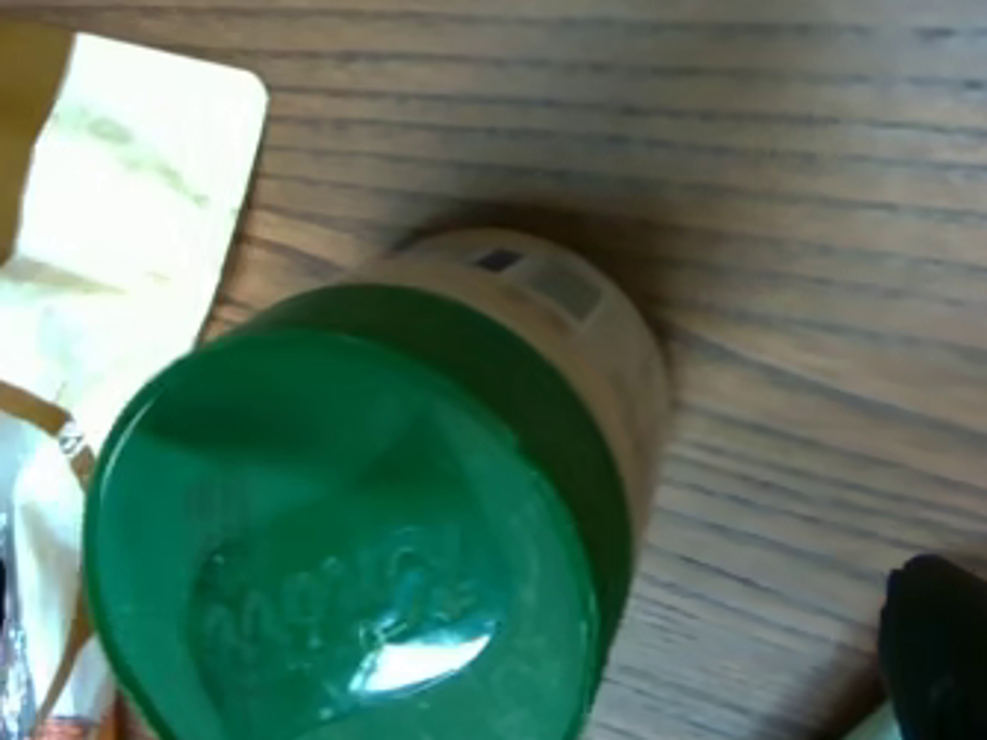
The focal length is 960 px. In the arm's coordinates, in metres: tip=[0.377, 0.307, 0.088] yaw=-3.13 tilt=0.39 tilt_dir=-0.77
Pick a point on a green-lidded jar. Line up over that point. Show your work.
Green-lidded jar: pixel (352, 535)
Spot straight below the gripper: (458, 573)
Offset right in the picture ≈ -0.012 m
Offset up in the picture ≈ 0.003 m
Picture right, in the arm's axes = (cos(yaw), sin(yaw)) = (cos(-3.13), sin(-3.13)) = (-1.000, -0.012)
Picture up, in the arm's axes = (-sin(yaw), cos(yaw)) = (0.012, -1.000)
Move = offset right · picture right + offset up · picture up = -0.012 · (-1.000, -0.012) + 0.003 · (0.012, -1.000) = (0.012, -0.003) m
New position = tip + move = (0.377, 0.307) + (0.012, -0.003) = (0.389, 0.304) m
Distance to move = √(0.012² + (-0.003)²) = 0.012 m
Lined up already (within 0.02 m)? 0.012 < 0.02, so yes
